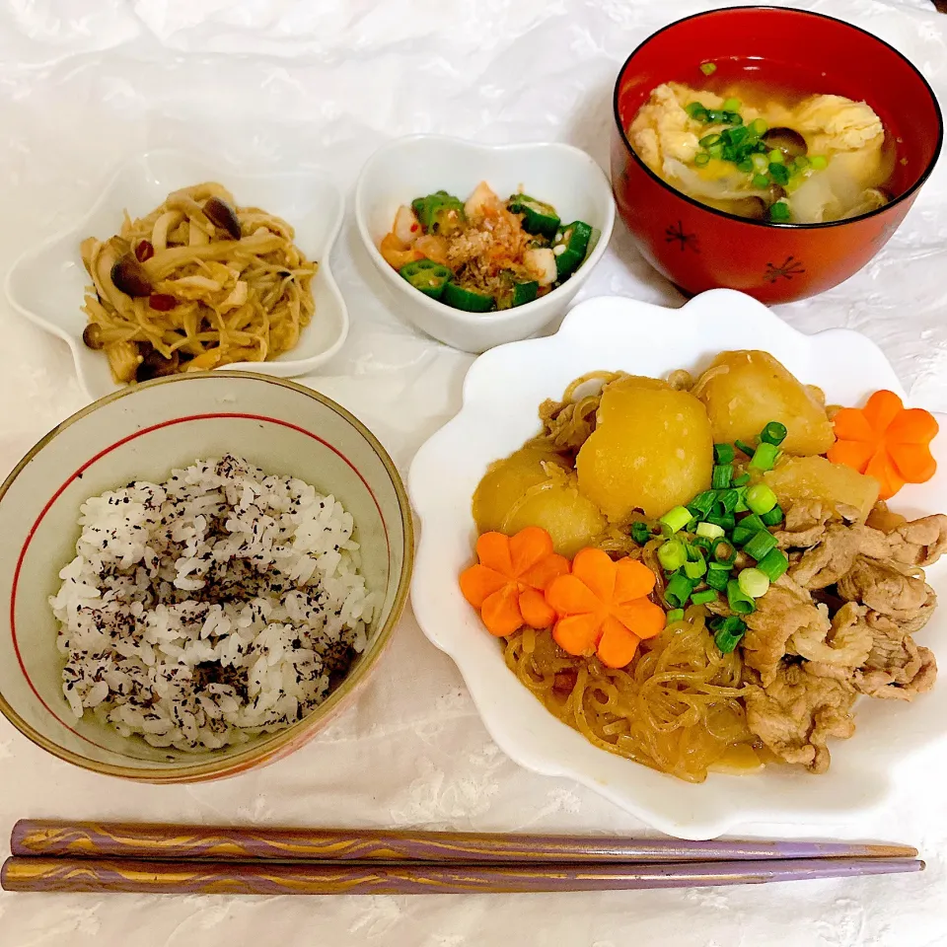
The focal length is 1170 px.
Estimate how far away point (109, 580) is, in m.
0.297
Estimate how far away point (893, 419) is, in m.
0.322
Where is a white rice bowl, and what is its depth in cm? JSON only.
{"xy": [210, 606], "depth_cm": 29.7}
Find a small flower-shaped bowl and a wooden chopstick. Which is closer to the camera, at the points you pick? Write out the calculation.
Small flower-shaped bowl: at (460, 179), depth ≈ 39.4 cm
Wooden chopstick: at (390, 847), depth ≈ 29.6 cm
Compare the depths: 29.6 < 39.4
Answer: wooden chopstick
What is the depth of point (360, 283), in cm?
39.6
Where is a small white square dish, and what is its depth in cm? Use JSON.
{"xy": [141, 194], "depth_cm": 39.3}
